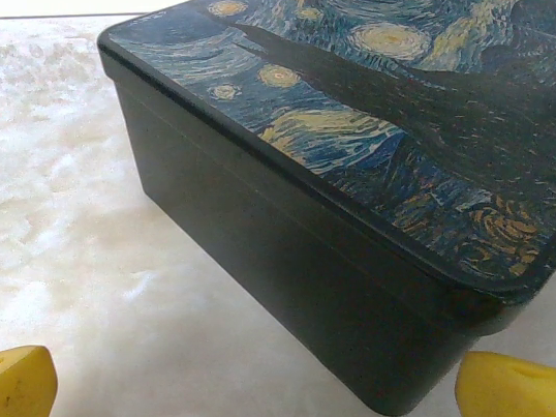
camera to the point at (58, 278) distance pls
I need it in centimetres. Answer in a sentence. It's 18.1 cm away.
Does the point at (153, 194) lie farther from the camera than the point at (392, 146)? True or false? true
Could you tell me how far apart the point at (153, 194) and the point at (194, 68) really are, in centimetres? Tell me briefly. Around 8.5 cm.
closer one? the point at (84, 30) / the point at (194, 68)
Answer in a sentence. The point at (194, 68) is the nearer one.
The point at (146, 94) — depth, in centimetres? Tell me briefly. Roughly 14.8 cm from the viewpoint.
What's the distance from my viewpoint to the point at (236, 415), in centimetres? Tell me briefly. Looks like 14.5 cm.
